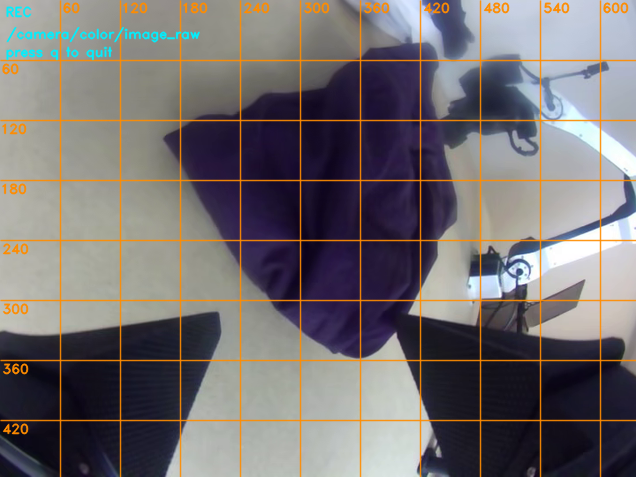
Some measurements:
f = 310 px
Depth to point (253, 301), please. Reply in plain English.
Roughly 17.5 centimetres.
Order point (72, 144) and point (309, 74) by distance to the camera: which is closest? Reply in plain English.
That's point (72, 144).
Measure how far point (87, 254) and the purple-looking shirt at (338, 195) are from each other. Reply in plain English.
12.3 centimetres
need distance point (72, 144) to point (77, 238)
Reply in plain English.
The distance is about 4.6 centimetres.
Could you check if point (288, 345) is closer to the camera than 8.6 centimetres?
No.
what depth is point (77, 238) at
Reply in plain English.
The camera is 10.6 centimetres from point (77, 238).
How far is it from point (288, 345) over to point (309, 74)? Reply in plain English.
Approximately 21.8 centimetres.
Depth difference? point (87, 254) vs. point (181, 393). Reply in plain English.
It's 3.3 centimetres deeper.
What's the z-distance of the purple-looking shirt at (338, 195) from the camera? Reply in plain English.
14.6 centimetres from the camera.
